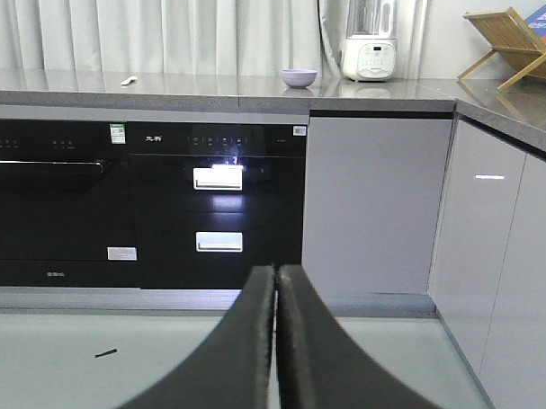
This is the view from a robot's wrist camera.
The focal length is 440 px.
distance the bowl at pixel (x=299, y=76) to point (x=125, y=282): 978 millimeters.
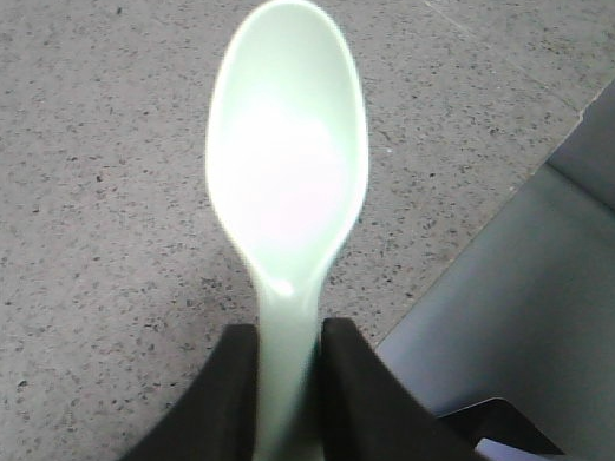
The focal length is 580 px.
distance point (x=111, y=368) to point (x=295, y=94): 188 millimeters.
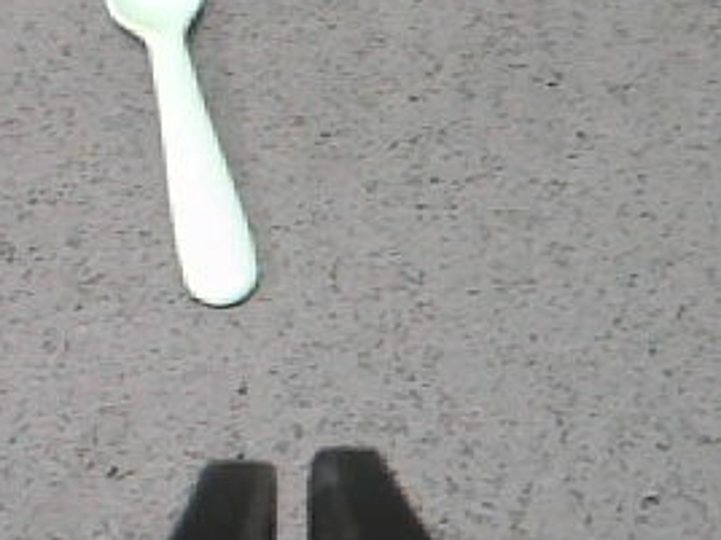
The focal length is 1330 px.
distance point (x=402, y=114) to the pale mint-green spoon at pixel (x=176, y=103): 72 millimeters.
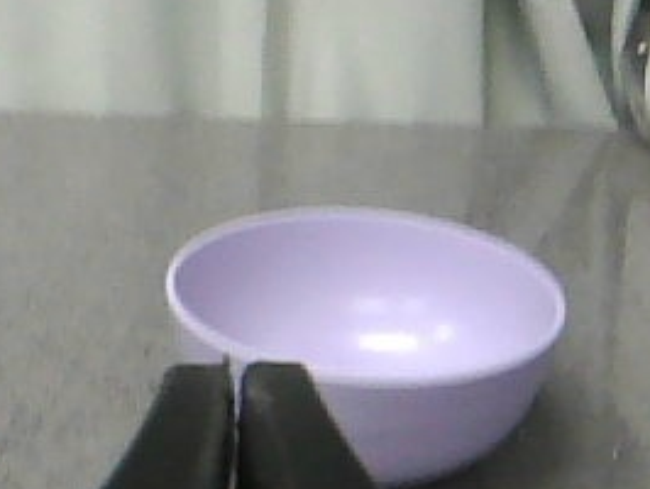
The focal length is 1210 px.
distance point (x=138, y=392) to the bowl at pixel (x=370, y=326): 92 millimeters.
